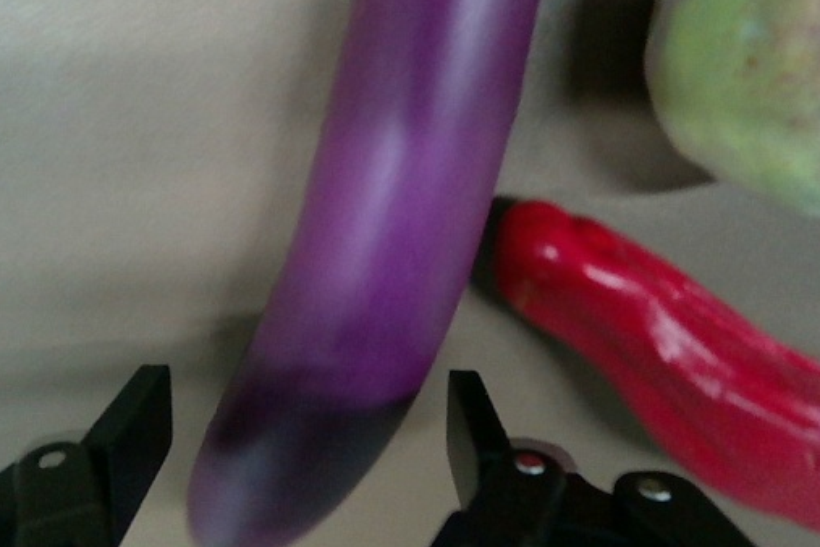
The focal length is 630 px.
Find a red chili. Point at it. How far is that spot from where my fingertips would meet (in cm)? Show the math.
Where the fingertips would meet: pixel (308, 418), depth: about 16.4 cm
Red chili: pixel (754, 416), depth: about 14.2 cm
Forward = object depth - fingertip depth = 14.2 - 16.4 = -2.2 cm
Right of the fingertips: about 10.3 cm
Down from the fingertips: about -0.9 cm
Total distance = sqrt(forward^2 + right^2 + down^2) = sqrt((-2.2)^2 + 10.3^2 + (-0.9)^2) = 10.6 cm
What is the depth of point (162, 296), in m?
0.164
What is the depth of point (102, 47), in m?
0.146
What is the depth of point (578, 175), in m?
0.160
